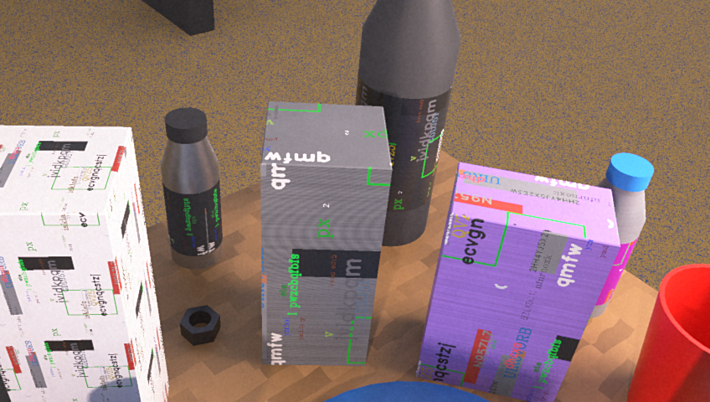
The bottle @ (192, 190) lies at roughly 20.1 inches from the camera.
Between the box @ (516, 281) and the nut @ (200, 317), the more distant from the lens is the nut.
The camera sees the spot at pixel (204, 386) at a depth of 18.6 inches.
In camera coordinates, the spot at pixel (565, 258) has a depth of 15.7 inches.
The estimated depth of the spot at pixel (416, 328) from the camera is 20.8 inches.
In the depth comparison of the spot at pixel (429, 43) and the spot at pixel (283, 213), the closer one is the spot at pixel (283, 213).
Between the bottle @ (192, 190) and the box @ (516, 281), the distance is 9.8 inches.
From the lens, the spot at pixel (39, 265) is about 11.8 inches away.
